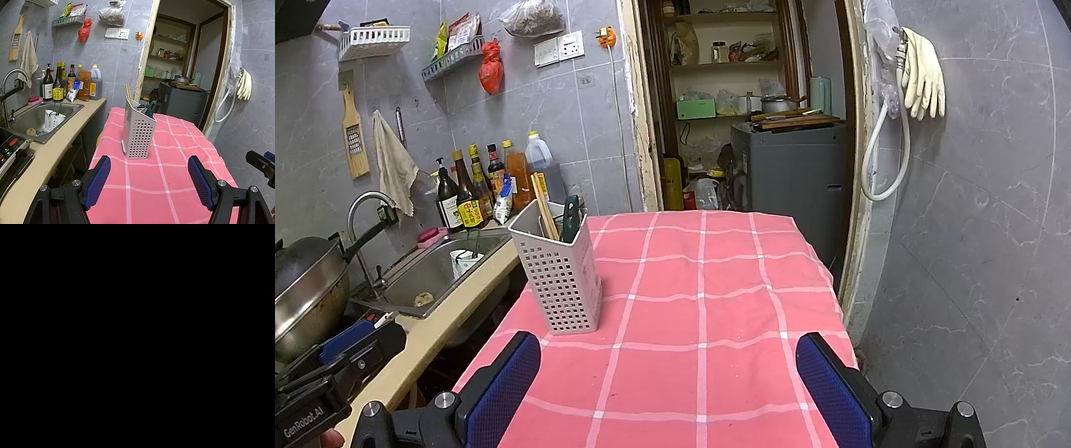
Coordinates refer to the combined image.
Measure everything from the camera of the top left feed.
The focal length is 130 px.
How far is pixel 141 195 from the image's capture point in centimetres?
24.3

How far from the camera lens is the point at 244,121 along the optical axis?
0.696 meters

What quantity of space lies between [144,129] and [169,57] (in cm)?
204.3

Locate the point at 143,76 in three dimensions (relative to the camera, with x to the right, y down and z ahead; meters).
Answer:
(0.041, -0.273, 0.928)

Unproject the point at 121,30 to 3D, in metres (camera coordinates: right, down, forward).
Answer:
(-0.129, -0.593, 0.757)

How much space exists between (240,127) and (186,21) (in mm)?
1992

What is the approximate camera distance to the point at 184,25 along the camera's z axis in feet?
5.696

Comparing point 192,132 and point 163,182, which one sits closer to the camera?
point 163,182

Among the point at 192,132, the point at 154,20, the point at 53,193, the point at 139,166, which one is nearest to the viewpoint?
the point at 53,193

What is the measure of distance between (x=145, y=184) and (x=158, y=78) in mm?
2069

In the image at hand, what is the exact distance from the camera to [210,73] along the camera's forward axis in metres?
1.327

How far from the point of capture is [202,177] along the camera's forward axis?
72 millimetres

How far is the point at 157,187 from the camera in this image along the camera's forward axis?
10.75 inches

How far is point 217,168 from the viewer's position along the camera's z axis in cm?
34.9

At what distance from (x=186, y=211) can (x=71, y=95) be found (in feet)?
2.797

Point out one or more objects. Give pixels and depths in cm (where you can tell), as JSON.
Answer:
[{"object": "counter", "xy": [52, 156], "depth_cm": 29.5}, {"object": "white perforated utensil holder", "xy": [138, 135], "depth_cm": 33.7}, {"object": "faucet", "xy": [4, 83]}, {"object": "pink checked tablecloth", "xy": [159, 190], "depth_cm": 26.2}, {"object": "steel sink", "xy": [41, 117], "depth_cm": 63.8}]

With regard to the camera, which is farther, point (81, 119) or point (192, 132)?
point (192, 132)

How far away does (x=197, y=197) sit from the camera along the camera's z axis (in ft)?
0.787
